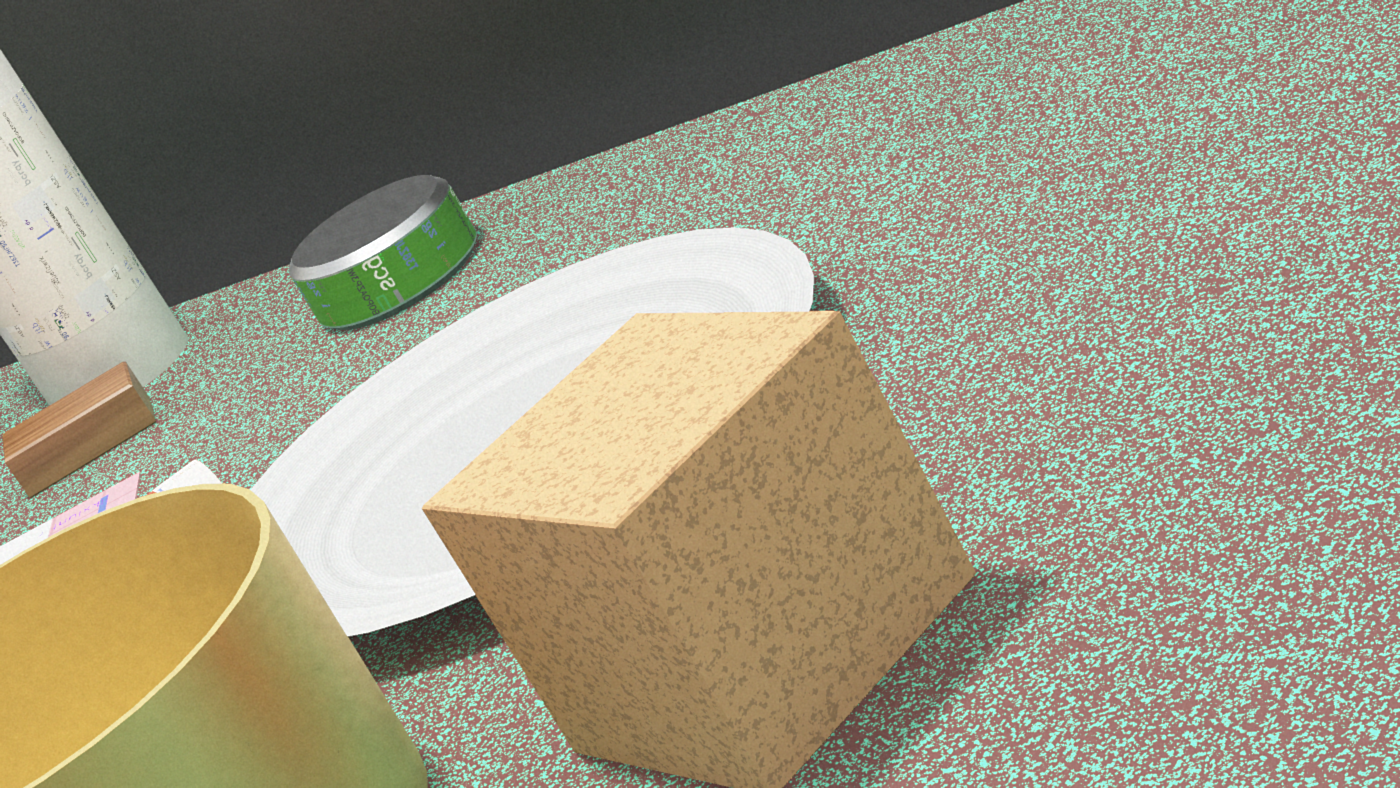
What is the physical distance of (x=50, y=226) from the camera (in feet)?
3.807

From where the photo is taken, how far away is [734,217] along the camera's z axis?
3.300 ft

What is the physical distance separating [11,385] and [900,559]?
0.778m

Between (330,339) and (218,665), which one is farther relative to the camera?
(330,339)

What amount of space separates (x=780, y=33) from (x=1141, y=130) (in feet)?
1.180

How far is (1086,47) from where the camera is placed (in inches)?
38.59

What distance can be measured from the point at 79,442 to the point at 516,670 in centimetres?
44.0

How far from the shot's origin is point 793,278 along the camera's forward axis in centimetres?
87.3

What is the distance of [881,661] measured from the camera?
2.148 feet

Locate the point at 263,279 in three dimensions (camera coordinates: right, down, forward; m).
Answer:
(-0.225, -0.059, 1.253)

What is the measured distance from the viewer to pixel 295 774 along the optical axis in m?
0.659

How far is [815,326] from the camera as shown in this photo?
2.100 ft

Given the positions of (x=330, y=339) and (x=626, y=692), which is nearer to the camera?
(x=626, y=692)

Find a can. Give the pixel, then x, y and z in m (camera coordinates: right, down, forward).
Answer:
[383, 252], at (-0.142, -0.064, 1.090)

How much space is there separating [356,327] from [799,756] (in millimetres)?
525

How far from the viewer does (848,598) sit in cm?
64.7

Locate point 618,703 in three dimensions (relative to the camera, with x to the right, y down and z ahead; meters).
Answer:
(-0.022, 0.084, 0.658)
